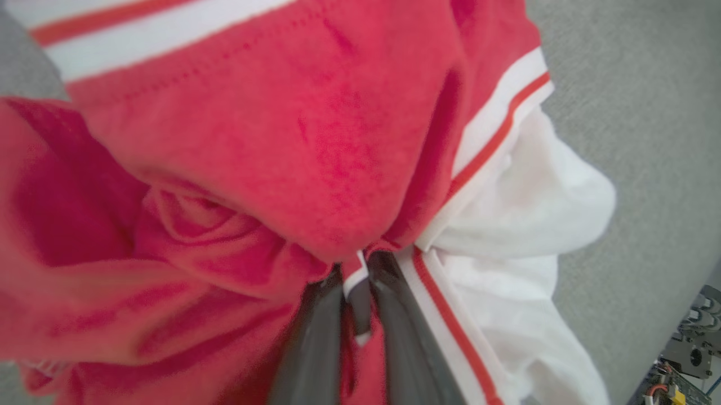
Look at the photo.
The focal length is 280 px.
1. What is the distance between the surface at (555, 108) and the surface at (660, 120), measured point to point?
Around 6.9 centimeters
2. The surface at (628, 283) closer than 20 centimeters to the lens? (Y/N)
Y
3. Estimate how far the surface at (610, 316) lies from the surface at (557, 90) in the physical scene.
Around 10.8 centimeters
